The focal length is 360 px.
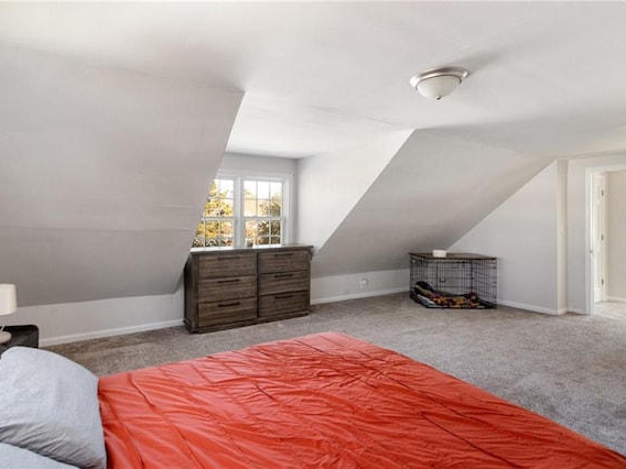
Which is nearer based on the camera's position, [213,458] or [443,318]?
[213,458]

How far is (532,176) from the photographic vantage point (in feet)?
17.8

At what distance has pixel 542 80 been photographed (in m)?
2.44

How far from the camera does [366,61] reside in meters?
2.16

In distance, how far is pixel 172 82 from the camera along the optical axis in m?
2.39

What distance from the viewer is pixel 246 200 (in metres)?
5.36

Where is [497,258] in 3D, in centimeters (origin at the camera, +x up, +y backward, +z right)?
(-39, -591, 302)

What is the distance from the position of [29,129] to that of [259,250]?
9.02ft

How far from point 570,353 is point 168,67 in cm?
441

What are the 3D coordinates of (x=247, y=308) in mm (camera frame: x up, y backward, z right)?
(-955, -4626, -843)

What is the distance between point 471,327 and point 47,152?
4.77 meters

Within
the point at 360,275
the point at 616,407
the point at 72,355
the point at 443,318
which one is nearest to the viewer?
the point at 616,407

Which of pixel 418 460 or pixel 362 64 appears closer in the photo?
pixel 418 460

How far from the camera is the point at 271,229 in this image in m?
5.68

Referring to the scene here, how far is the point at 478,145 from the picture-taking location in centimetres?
428

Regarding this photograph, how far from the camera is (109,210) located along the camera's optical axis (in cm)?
320

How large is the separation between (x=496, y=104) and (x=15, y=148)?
11.7 feet

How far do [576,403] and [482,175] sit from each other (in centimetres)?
307

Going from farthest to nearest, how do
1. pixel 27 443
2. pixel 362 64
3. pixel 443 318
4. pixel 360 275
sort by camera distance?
pixel 360 275 > pixel 443 318 > pixel 362 64 > pixel 27 443

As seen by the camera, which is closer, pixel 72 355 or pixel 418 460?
pixel 418 460

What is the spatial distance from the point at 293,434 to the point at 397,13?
185cm

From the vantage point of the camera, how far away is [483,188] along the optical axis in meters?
5.30

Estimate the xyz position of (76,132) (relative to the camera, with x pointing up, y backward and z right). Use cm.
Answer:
(71, -250, -164)
